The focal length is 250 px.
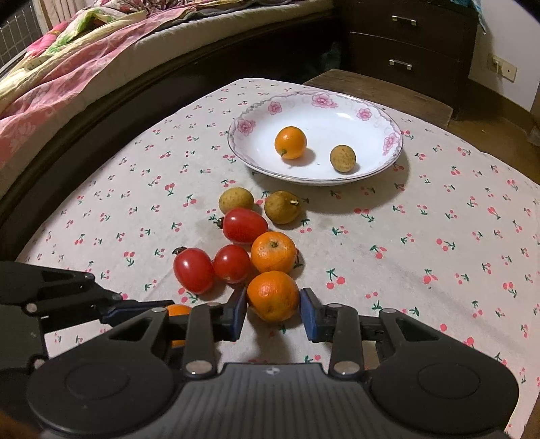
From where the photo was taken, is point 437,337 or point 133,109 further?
point 133,109

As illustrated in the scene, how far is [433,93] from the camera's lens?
73.4 cm

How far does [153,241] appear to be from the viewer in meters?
0.22

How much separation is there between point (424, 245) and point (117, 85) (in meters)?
0.47

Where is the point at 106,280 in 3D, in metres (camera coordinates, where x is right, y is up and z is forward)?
(-0.161, -0.044, 0.203)

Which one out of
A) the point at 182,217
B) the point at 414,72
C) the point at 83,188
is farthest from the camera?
the point at 414,72

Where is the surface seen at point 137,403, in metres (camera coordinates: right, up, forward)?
(-0.027, -0.034, 0.037)

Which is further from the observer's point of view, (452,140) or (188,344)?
(452,140)

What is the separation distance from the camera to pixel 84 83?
0.24 metres

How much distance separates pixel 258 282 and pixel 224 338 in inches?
2.05

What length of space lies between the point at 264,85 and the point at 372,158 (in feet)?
0.90

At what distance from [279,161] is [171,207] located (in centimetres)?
12.2

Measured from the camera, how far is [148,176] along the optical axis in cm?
27.9

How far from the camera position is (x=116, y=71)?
0.28 m

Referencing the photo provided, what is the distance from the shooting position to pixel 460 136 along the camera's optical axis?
68.9cm

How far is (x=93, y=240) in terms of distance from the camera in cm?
23.3

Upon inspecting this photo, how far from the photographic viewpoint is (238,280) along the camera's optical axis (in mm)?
179

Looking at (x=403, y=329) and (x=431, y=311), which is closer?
(x=403, y=329)

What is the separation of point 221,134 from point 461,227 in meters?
0.30

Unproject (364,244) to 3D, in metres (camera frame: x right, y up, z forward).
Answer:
(0.075, -0.008, 0.195)

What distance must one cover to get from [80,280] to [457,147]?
1.338 ft

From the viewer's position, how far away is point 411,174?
235 millimetres

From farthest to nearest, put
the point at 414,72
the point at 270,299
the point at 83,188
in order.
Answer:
the point at 414,72
the point at 83,188
the point at 270,299
